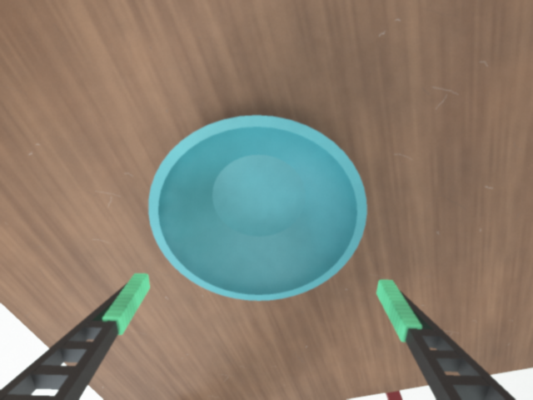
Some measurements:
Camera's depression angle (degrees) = 61
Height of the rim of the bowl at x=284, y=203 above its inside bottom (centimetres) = 2.6
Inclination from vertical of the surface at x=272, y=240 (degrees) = 53
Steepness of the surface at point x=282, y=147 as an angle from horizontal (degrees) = 41
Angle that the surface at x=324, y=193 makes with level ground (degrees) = 42
